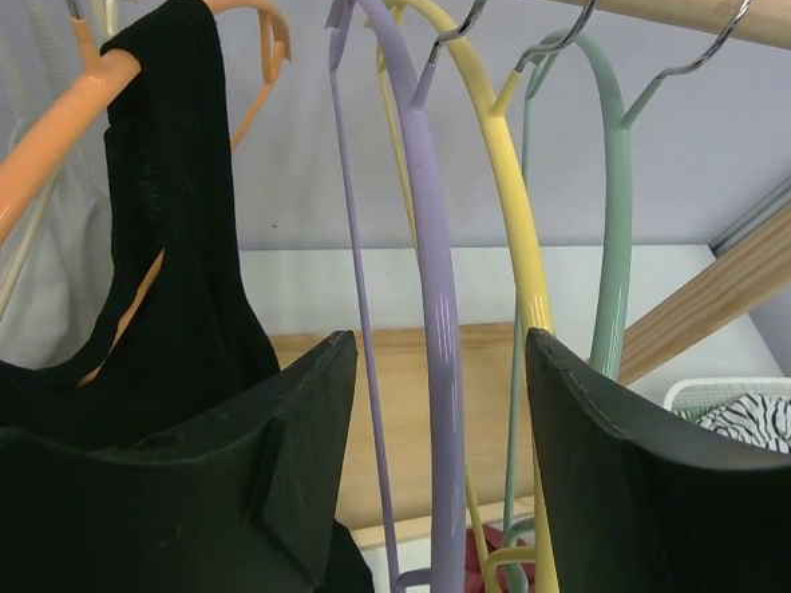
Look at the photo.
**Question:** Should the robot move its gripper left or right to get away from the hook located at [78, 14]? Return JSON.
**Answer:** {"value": "right"}

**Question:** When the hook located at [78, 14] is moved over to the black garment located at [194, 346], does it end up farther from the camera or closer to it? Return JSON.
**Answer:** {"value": "farther"}

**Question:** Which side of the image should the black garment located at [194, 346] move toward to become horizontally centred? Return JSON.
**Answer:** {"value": "right"}

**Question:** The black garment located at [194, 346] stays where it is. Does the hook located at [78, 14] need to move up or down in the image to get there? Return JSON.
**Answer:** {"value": "down"}

